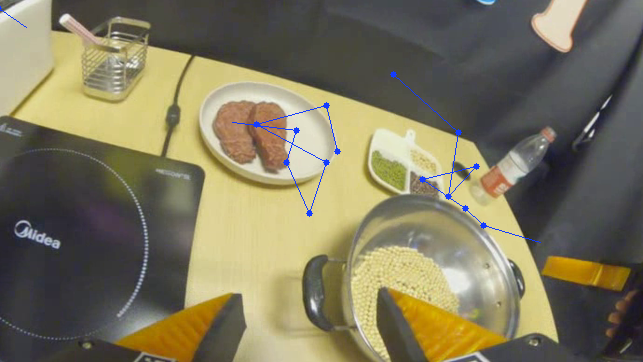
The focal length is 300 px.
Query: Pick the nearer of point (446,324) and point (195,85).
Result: point (446,324)
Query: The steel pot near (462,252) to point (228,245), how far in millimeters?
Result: 323mm
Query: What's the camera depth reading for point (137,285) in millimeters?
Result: 197mm
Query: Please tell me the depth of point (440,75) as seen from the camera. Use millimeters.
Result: 642mm
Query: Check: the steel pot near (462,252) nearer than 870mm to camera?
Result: yep
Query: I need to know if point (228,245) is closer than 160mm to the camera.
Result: nope
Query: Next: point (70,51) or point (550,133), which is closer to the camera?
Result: point (70,51)
